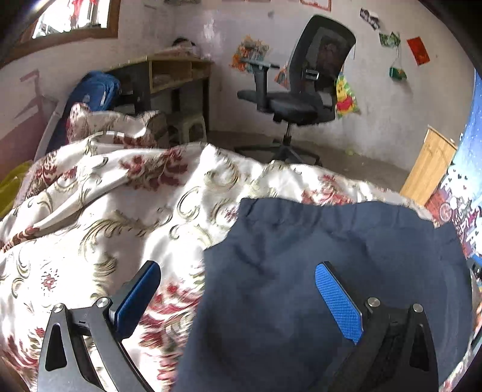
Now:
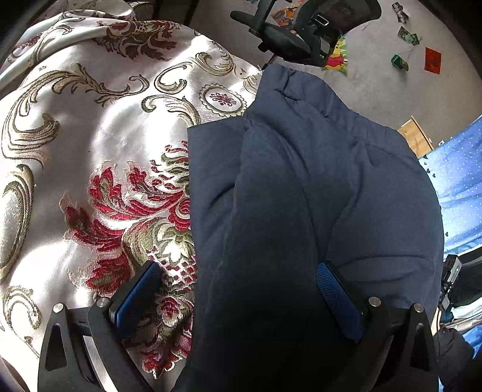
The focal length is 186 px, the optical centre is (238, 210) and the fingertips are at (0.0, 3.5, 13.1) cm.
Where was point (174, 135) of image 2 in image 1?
[195, 256]
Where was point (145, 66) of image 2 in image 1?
[167, 195]
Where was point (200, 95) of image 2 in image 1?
[212, 216]
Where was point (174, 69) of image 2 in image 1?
[189, 194]
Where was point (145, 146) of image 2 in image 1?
[176, 267]
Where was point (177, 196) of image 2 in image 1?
[198, 299]
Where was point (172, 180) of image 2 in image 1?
[195, 289]
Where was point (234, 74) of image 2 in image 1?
[240, 182]
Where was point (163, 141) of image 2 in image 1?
[188, 262]
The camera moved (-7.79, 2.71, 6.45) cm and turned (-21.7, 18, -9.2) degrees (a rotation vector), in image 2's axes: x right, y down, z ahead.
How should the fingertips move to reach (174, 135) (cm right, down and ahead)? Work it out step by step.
Match in image 1: (195, 256)
Lens distortion: large, but it mostly cancels out here
With the camera's turn undone = (195, 256) rotated by (21.7, -18, 9.2) degrees = (125, 172)
Disparity in x = 125 - 174 = -49 px
Pixels from centre = 125 - 238 = -113 px
Depth = (focal length · move right - pixels from centre · move ahead) / disparity = (186 · (-7.79) - (-113) · 6.45) / (-49) = (-1448.94 - (-728.85)) / (-49) = -720.09 / (-49) = 14.7 cm
Right of the camera ≈ -5.6 cm
Down from the camera ≈ -6.6 cm
From the fingertips = (right, down, depth) - fingertips = (-5.6, -6.6, 14.7) - (0.0, 3.5, 13.1) = (-5.6, -10.1, 1.6) cm
If I closed now, would that point be between the fingertips? no
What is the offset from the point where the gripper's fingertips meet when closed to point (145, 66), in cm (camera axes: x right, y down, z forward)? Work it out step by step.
Match in image 1: (167, 195)
Lens distortion: too large to triangulate
Depth by eye ≈ 16.1 cm
Right of the camera ≈ -11.8 cm
Down from the camera ≈ -18.3 cm
From the fingertips = (right, down, depth) - fingertips = (-11.8, -18.3, 16.1) - (0.0, 3.5, 13.1) = (-11.8, -21.8, 3.0) cm
If I closed now, would that point be between the fingertips? no
